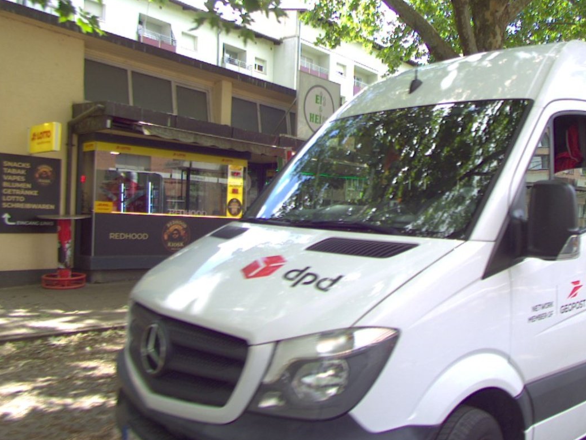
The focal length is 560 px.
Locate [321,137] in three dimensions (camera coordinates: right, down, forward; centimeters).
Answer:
(20, -54, 381)

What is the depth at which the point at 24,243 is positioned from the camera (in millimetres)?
9156

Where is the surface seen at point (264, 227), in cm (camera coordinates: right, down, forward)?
(-15, 4, 303)

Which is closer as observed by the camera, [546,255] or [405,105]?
[546,255]

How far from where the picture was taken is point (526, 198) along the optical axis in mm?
2500

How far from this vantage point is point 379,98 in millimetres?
3619

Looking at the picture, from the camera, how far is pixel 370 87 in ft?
13.0

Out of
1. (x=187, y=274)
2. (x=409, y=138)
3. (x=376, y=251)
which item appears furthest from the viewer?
(x=409, y=138)

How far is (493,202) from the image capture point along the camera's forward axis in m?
2.49

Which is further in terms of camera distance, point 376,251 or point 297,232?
point 297,232

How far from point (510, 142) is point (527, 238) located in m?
0.45

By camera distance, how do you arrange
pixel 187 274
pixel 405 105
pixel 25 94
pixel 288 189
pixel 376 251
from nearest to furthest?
1. pixel 376 251
2. pixel 187 274
3. pixel 405 105
4. pixel 288 189
5. pixel 25 94

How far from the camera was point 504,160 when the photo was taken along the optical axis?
8.41 feet

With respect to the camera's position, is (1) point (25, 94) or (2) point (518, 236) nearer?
(2) point (518, 236)

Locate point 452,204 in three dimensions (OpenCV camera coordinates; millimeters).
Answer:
(766, -69, 2660)

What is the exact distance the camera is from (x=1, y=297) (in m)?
8.04

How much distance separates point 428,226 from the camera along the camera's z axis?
93.3 inches

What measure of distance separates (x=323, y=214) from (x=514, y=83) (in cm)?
122

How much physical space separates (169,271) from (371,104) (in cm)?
167

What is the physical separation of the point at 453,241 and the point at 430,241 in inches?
4.1

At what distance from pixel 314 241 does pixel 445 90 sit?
1.29 meters

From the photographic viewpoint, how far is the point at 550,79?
288 centimetres

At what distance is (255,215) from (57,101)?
712cm
